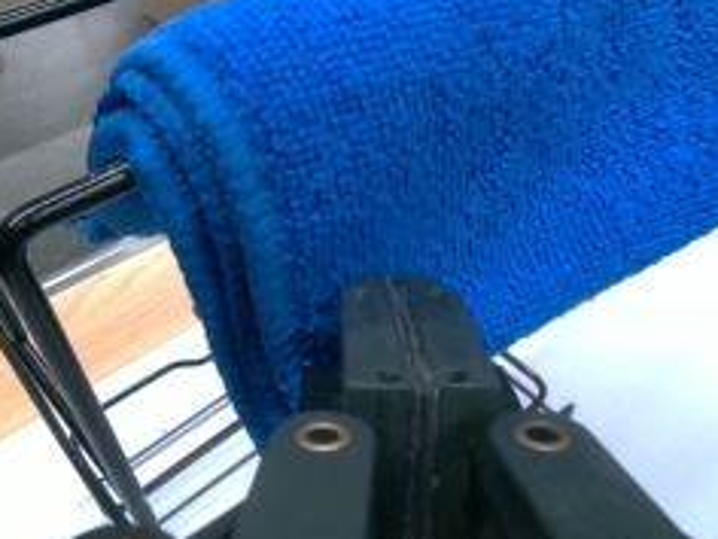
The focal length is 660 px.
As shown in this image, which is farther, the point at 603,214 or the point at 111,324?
the point at 111,324

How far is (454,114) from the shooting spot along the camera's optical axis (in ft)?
0.399

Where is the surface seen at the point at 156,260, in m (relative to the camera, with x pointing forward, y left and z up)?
(0.471, 0.147, 0.006)

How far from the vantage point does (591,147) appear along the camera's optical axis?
13.9 cm

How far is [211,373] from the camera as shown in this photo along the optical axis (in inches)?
14.95

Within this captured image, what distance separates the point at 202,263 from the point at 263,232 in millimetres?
12

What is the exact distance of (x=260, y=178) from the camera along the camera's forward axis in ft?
0.350

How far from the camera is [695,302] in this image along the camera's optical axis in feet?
1.465

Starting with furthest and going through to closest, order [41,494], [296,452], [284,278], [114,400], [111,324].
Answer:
1. [111,324]
2. [114,400]
3. [41,494]
4. [284,278]
5. [296,452]

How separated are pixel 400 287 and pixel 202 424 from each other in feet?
0.925

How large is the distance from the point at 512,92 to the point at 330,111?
38 millimetres

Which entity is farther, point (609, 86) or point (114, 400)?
point (114, 400)

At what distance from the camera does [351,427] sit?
68mm

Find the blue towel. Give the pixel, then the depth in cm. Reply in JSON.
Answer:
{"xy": [473, 123], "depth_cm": 12.4}

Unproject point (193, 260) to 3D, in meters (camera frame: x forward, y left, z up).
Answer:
(0.110, 0.028, 0.001)

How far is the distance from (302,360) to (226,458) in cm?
26.3

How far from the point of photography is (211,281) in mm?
99

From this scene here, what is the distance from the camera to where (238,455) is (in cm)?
34.3
